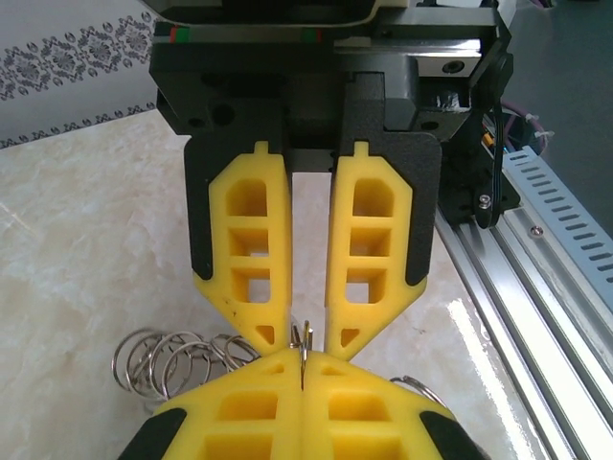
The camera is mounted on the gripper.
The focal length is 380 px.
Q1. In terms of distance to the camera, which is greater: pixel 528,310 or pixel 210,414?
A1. Pixel 528,310, I'd say.

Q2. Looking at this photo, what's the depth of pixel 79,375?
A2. Its depth is about 329 millimeters.

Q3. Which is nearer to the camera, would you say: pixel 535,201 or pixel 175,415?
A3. Pixel 175,415, by the look of it.

